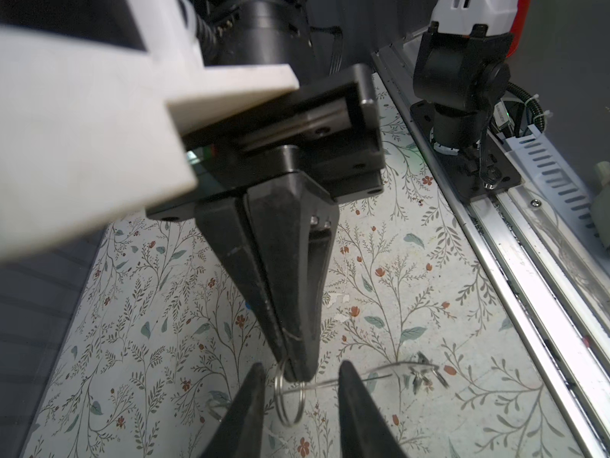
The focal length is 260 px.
Query: Which is the more distant of the spot at pixel (x=384, y=272) and the spot at pixel (x=140, y=320)?
Result: spot at pixel (x=140, y=320)
Query: Range to the spot at pixel (x=393, y=259)? Measure in centimeters. Number only.
Result: 33.3
Query: Please determine how far apart the spot at pixel (x=575, y=270) and the spot at pixel (x=384, y=272) are. Measure in centimeters. Number only.
Result: 18.3
Query: closer one? the spot at pixel (x=575, y=270) / the spot at pixel (x=111, y=334)
Result: spot at pixel (x=575, y=270)
Query: how far away is the spot at pixel (x=194, y=342) from the camera in this shot
Measure in centimeters. Number only.
Result: 37.9
Query: Along the viewing direction, how far away is the spot at pixel (x=517, y=91)? Measure in centimeters. Number only.
Result: 36.9
